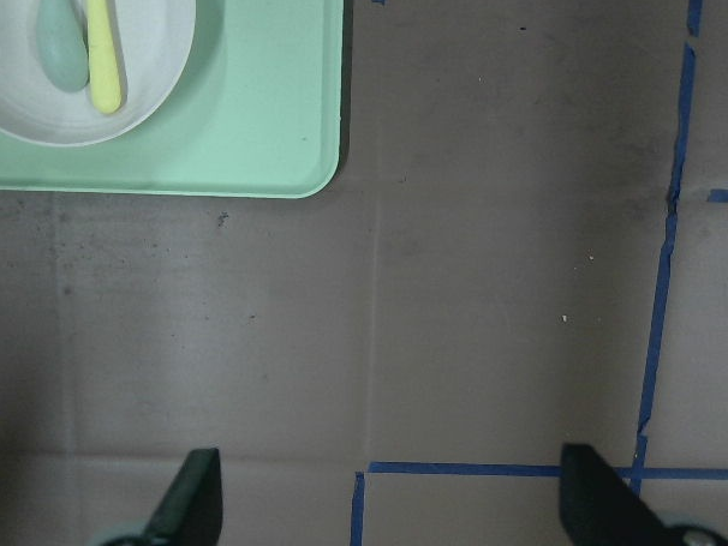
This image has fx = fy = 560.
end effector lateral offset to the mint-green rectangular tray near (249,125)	Left by 3.4 in
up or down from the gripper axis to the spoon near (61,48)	Up
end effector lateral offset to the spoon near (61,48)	Left by 8.8 in
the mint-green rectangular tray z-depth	16.7 in
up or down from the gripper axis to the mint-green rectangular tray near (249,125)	Up
